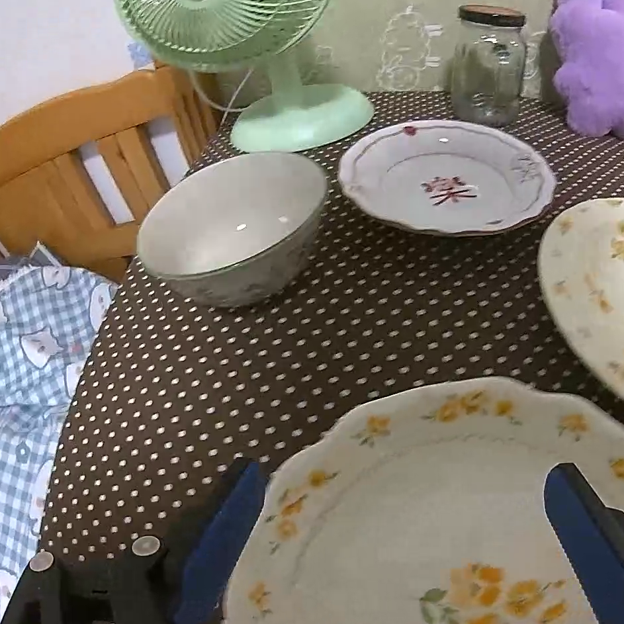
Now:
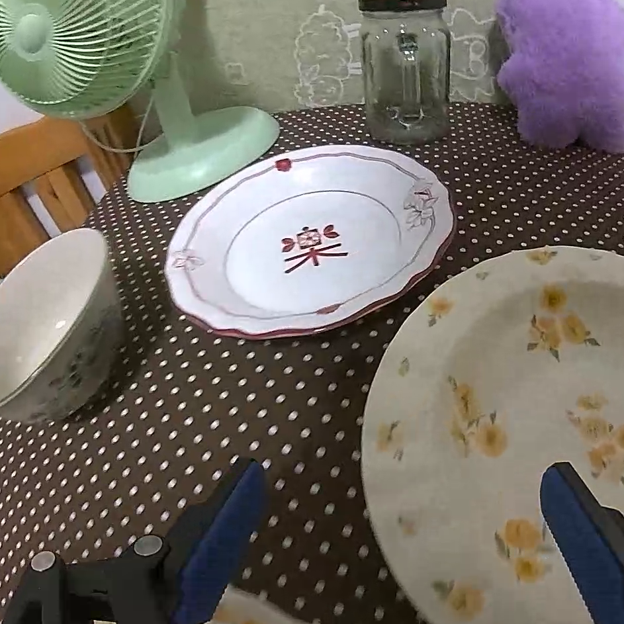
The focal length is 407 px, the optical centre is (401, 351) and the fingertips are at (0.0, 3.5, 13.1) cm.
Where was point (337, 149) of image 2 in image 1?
[449, 124]
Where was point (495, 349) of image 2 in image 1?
[596, 254]
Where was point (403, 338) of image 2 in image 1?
[549, 240]
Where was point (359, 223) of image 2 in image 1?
[478, 177]
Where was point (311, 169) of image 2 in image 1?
[432, 135]
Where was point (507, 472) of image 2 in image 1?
[615, 323]
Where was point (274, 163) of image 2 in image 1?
[402, 129]
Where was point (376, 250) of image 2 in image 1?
[497, 195]
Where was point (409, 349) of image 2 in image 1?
[555, 245]
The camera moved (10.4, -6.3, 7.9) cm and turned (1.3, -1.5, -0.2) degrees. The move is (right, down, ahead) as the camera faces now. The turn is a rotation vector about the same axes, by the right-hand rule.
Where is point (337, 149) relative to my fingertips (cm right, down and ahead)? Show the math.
In image 1: (449, 124)
Lens distortion: too large to triangulate
Estimated depth: about 26.9 cm
Right of the camera: about -4.7 cm
Down from the camera: about -14.7 cm
Offset = (right, down, depth) - fingertips = (-4.7, -14.7, 26.9) - (0.0, 3.5, 13.1) = (-4.7, -18.2, 13.8) cm
Would the fingertips close on that exact spot? no
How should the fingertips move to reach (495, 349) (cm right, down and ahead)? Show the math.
In image 1: (596, 254)
Lens distortion: too large to triangulate
Estimated depth: about 18.2 cm
Right of the camera = (x - centre x) * depth / focal length = (495 - 401) * 18.2 / 407 = 4.2 cm
Down from the camera = (y - centre y) * depth / focal length = (349 - 351) * 18.2 / 407 = -0.1 cm
Offset = (right, down, depth) - fingertips = (4.2, -0.1, 18.2) - (0.0, 3.5, 13.1) = (4.2, -3.6, 5.1) cm
Would the fingertips close on that exact spot? no
